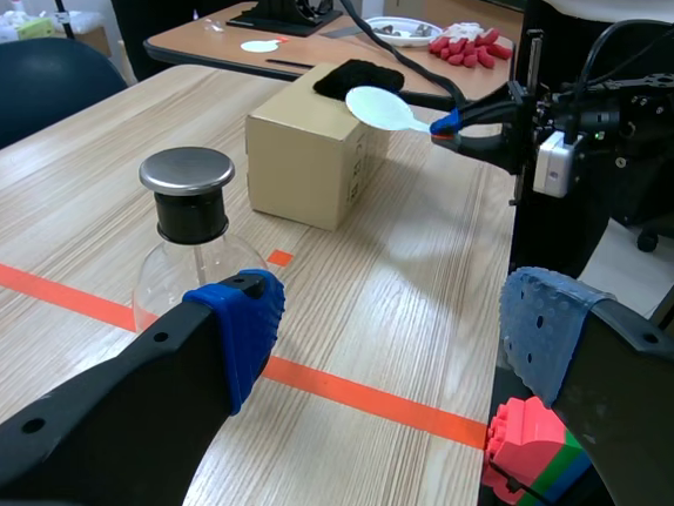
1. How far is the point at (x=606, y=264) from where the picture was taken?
64.6 in
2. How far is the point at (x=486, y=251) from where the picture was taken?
18.1 in
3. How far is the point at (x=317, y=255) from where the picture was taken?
17.5 in
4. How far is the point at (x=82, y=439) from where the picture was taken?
2.6 in
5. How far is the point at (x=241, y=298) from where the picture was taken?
4.2 in
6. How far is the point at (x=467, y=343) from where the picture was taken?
14.4 in
